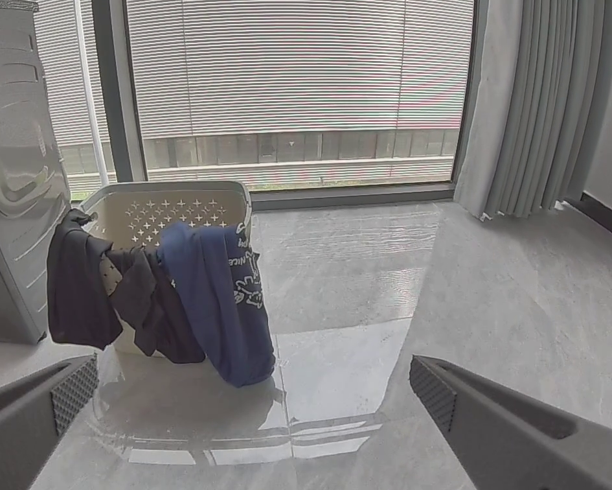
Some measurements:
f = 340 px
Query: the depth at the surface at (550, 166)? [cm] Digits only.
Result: 130.2
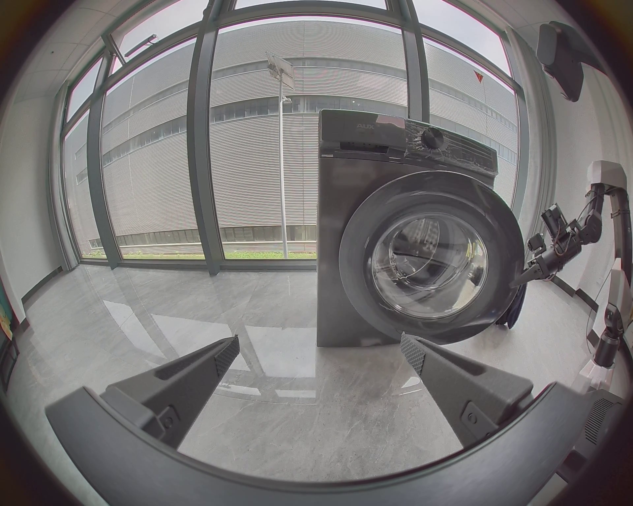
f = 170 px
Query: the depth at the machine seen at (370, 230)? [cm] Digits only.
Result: 43.2
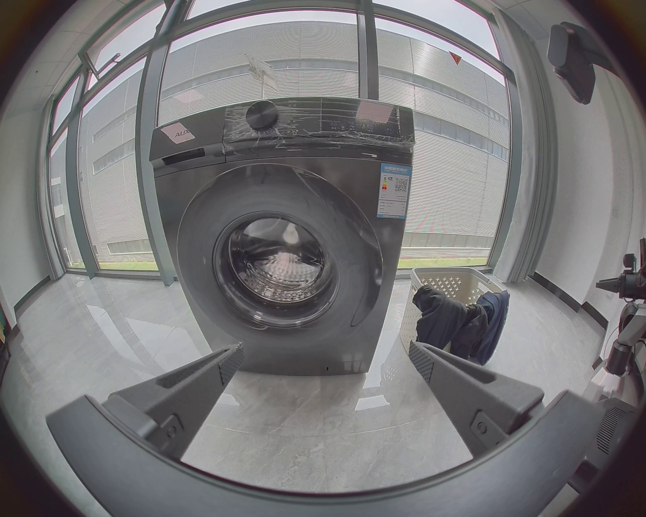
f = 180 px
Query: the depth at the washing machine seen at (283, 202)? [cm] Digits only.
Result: 31.3
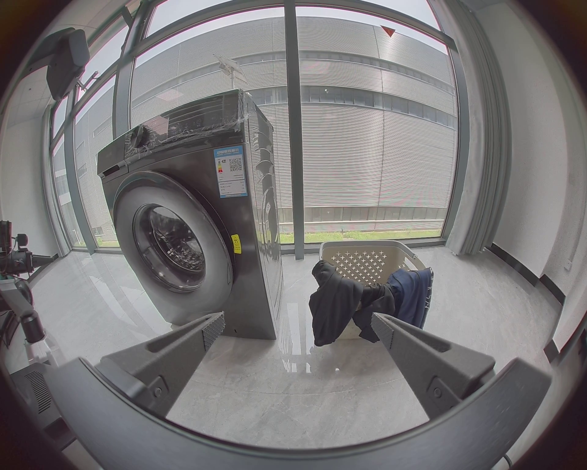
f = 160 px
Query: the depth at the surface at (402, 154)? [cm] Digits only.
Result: 98.9
